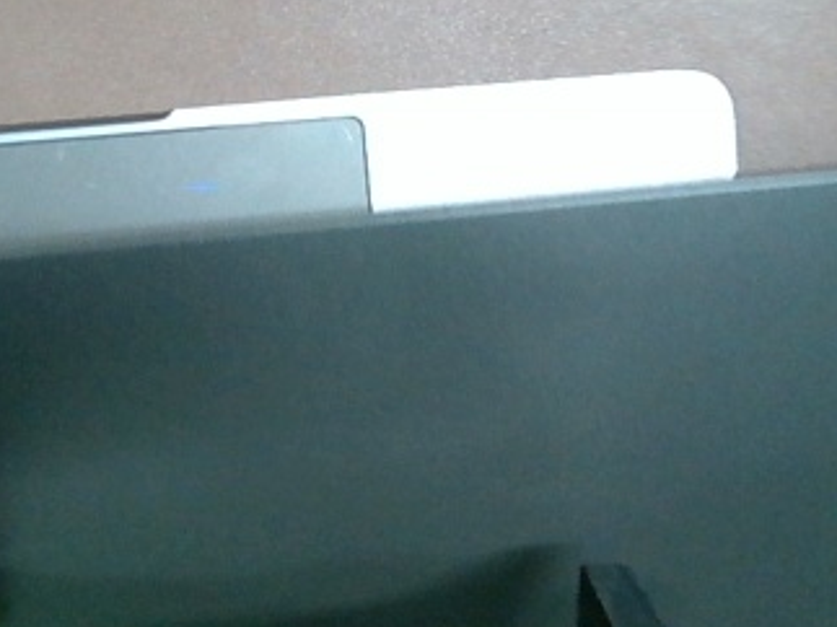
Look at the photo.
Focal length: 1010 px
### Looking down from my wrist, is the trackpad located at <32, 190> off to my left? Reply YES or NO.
YES

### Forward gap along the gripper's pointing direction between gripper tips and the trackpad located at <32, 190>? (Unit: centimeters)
Close to 5.3 cm.

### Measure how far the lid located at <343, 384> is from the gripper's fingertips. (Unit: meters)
Distance is 0.037 m.

